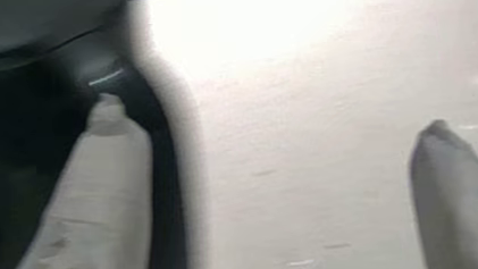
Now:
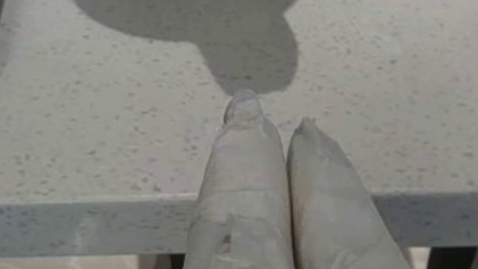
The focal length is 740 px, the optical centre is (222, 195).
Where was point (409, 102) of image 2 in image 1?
out of view
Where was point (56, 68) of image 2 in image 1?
out of view
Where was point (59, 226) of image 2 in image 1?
out of view
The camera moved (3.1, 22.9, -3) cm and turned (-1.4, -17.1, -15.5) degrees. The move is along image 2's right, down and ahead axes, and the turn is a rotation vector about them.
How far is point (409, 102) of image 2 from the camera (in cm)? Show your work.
Same point in image 1: out of view, so can't triangulate
Estimated depth: about 38.0 cm
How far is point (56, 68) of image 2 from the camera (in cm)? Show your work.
Same point in image 1: out of view, so can't triangulate
Estimated depth: about 39.0 cm
